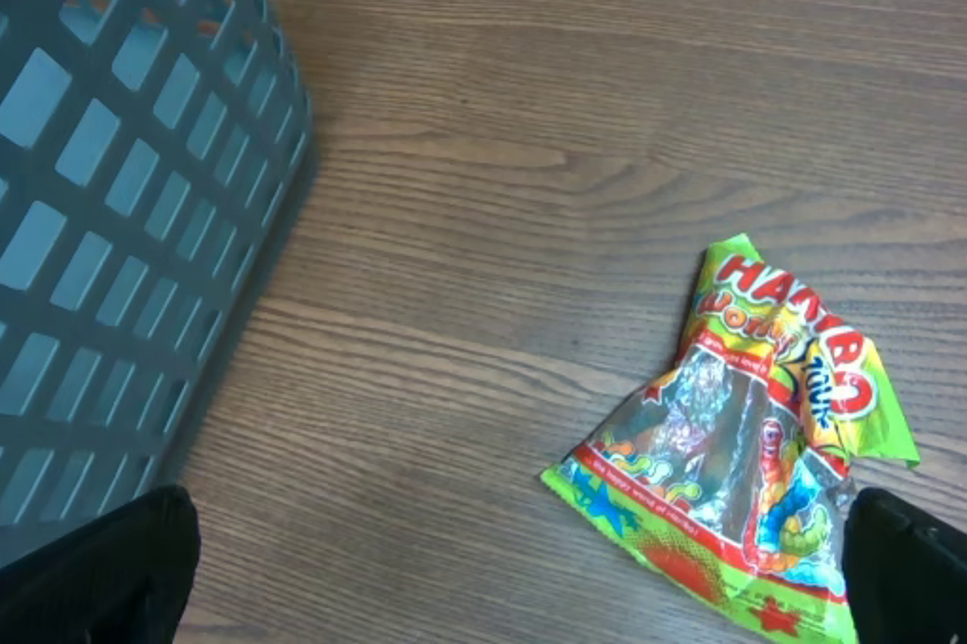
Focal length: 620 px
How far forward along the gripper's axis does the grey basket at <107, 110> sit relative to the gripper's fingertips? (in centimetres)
13.2 cm.
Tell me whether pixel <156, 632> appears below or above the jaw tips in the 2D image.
Below.
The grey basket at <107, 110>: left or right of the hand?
Left.
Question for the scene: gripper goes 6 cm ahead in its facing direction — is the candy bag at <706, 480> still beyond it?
Yes.
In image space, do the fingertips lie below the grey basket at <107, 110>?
Yes.
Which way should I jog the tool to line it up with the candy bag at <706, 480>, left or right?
Right.
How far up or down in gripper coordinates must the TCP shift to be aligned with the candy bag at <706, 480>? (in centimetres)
Down by 11.3 cm.
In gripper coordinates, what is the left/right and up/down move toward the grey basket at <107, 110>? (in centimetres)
Left by 13.0 cm, up by 4.2 cm.
